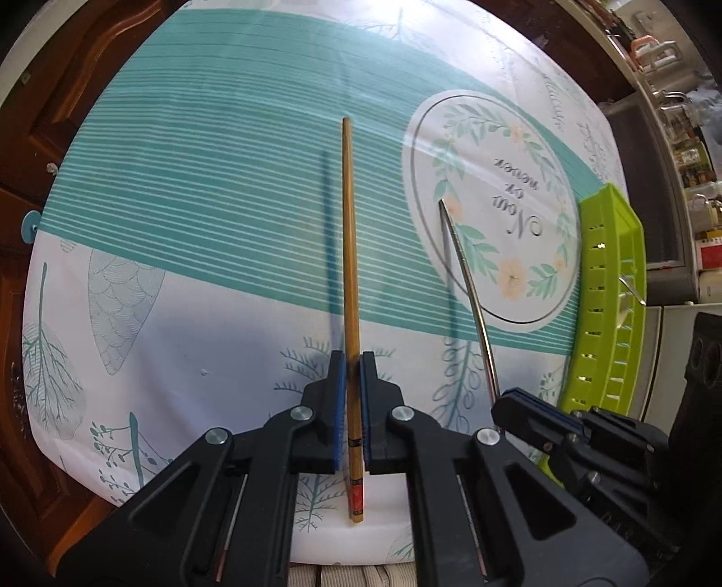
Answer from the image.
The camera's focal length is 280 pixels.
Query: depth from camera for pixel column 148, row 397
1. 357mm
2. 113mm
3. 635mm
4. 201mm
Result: 2. 113mm
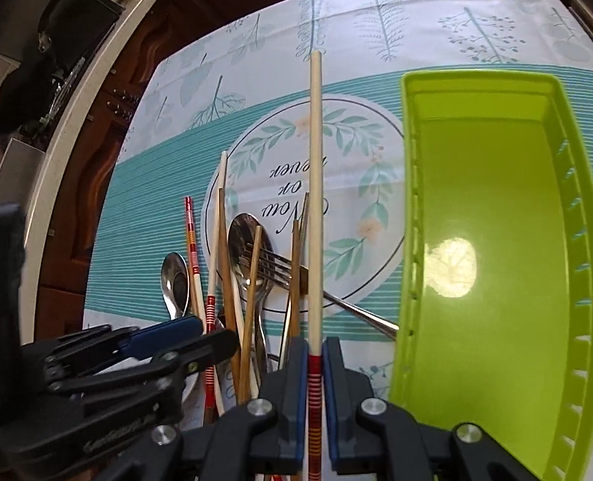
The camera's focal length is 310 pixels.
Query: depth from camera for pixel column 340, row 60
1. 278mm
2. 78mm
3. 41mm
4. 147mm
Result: 1. 278mm
